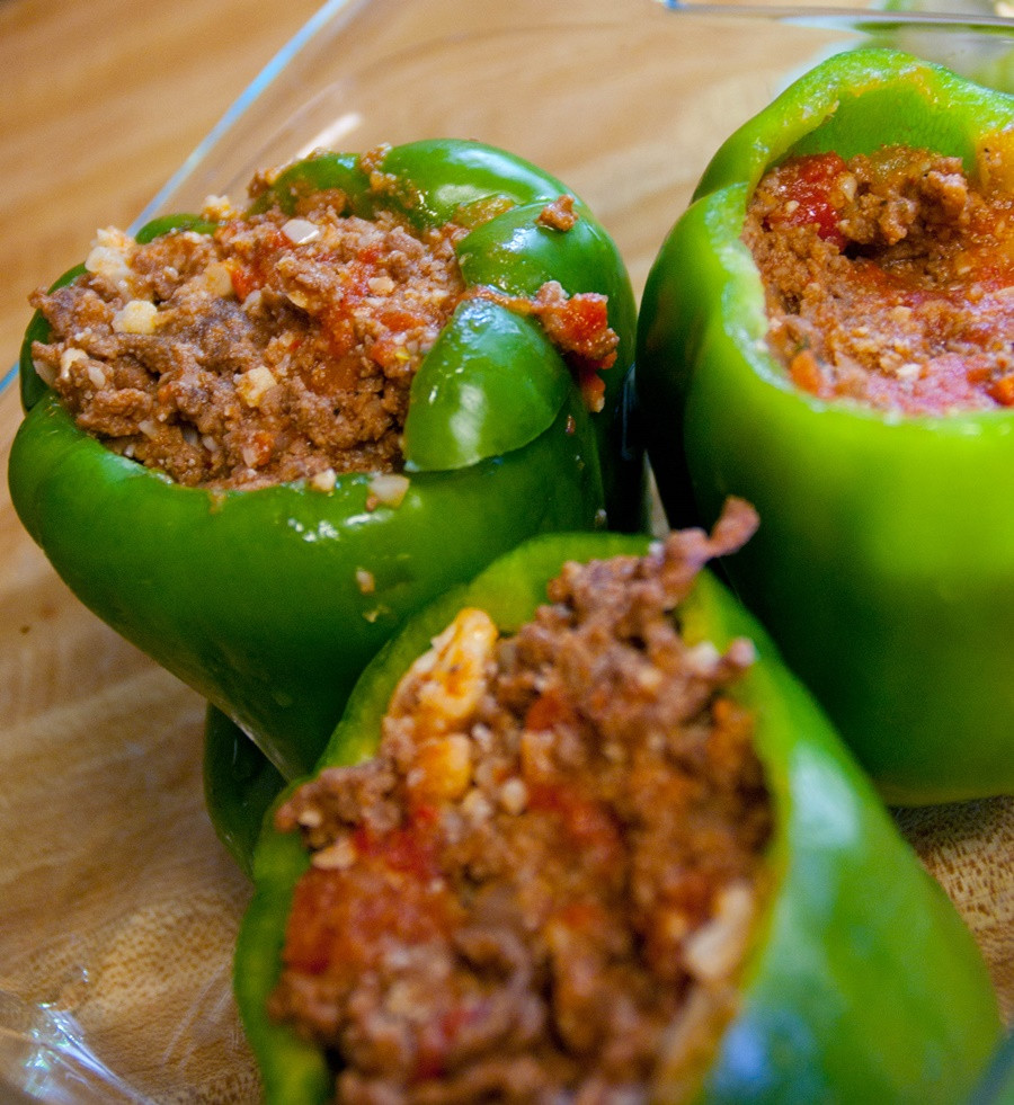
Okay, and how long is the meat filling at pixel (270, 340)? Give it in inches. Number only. 3.1
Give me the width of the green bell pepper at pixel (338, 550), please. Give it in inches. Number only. 3.3
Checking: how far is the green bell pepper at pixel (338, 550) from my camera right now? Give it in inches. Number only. 8.8
